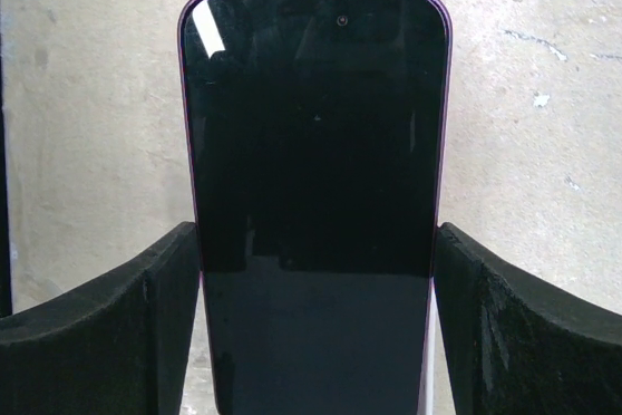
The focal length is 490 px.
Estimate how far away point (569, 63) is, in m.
0.20
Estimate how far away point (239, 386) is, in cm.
15.9
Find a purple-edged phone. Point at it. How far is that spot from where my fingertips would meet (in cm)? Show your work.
Where the fingertips would meet: pixel (318, 232), depth ≈ 15.0 cm
Purple-edged phone: pixel (314, 187), depth ≈ 13.4 cm
Ahead = object depth - fingertip depth = 13.4 - 15.0 = -1.6 cm
Right of the fingertips ≈ -0.1 cm
Down from the fingertips ≈ -1.4 cm
Straight-line distance = √(ahead² + right² + down²) = √((-1.6)² + (-0.1)² + (-1.4)²) = 2.1 cm
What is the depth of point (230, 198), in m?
0.14
